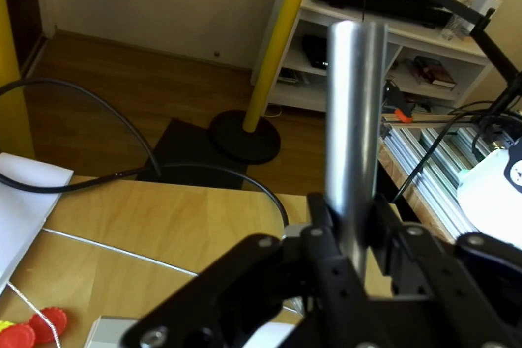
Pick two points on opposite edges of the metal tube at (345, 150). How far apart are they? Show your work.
Real size ≈ 2.0 cm
Edges: (326, 150), (377, 151)
Size in pixels = √((377 − 326)² + (151 − 150)²) = 51 px
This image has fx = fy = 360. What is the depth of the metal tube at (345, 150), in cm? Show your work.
Depth = focal length × real size ÷ size in pixels = 360 × 2.0 ÷ 51 = 14.1 cm
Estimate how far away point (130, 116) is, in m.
1.555
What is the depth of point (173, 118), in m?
1.625
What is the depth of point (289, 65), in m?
1.584
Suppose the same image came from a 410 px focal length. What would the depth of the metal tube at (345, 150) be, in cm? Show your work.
Depth = focal length × real size ÷ size in pixels = 410 × 2.0 ÷ 51 = 16.1 cm
